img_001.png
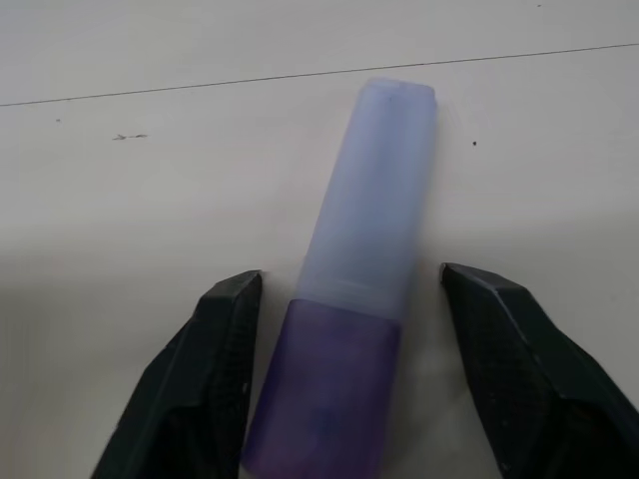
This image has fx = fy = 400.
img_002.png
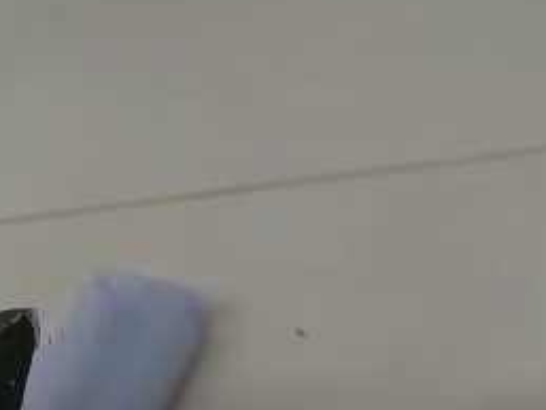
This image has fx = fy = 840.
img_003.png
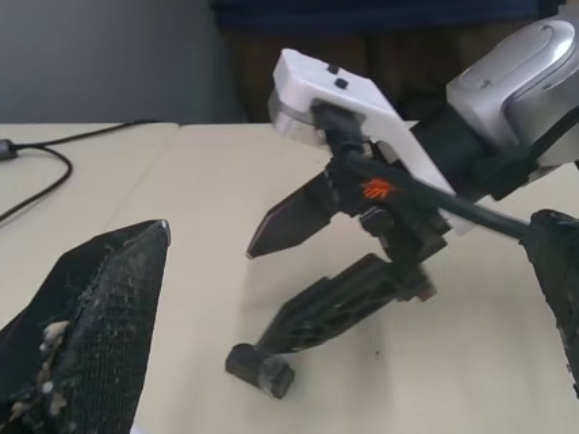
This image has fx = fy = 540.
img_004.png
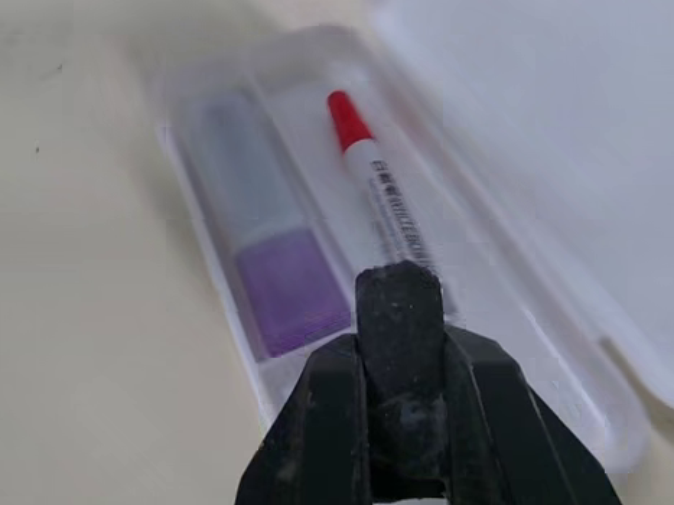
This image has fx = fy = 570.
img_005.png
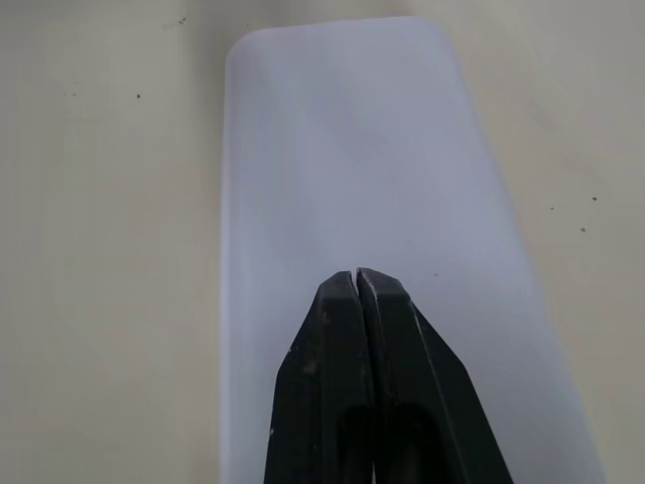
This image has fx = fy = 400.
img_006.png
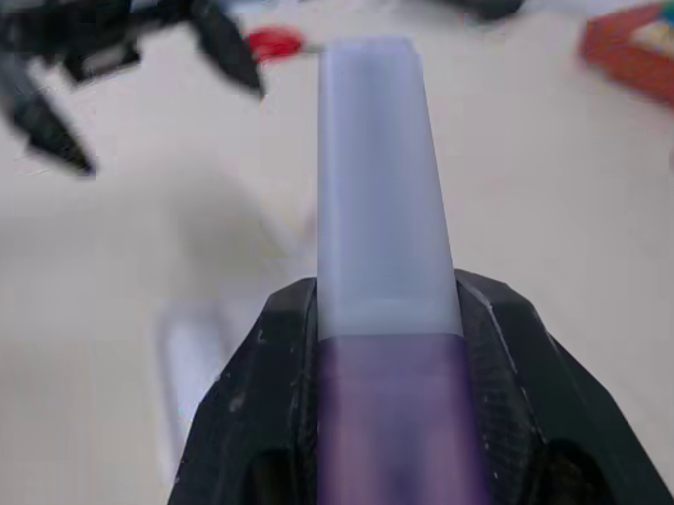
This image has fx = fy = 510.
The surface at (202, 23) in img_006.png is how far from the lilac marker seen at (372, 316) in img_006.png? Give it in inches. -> Roughly 7.5 in.
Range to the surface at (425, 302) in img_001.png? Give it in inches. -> Roughly 4.0 in.
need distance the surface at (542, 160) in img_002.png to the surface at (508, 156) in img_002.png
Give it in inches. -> Roughly 0.3 in.
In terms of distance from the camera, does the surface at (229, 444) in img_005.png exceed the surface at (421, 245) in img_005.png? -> No.
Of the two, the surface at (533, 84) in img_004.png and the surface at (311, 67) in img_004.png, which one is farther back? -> The surface at (311, 67) in img_004.png.
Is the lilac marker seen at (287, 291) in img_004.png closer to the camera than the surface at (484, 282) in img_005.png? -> No.
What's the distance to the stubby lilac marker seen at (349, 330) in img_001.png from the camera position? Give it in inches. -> Roughly 3.3 in.
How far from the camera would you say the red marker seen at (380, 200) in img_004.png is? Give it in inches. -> Roughly 7.4 in.
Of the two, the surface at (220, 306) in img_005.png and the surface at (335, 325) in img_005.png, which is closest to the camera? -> The surface at (335, 325) in img_005.png.
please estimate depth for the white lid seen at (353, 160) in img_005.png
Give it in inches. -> Roughly 4.7 in.
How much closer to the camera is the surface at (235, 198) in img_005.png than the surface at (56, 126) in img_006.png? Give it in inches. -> 2.9 in.
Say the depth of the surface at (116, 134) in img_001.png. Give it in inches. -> Roughly 5.5 in.
